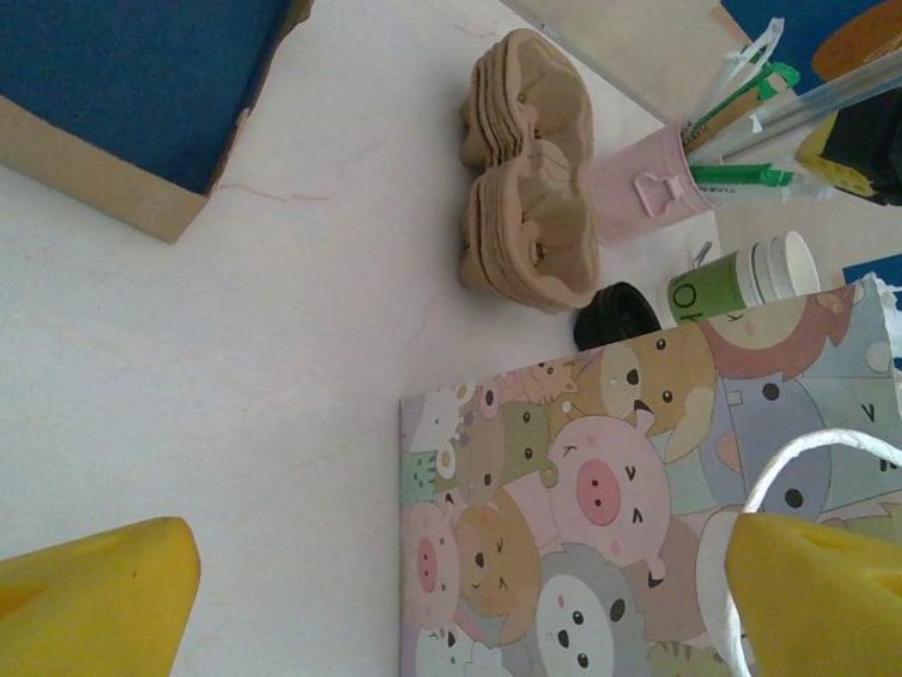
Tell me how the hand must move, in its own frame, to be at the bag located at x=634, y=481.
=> 7.2cm right; 7.8cm down; 10.9cm forward
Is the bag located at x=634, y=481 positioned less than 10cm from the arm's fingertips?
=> no
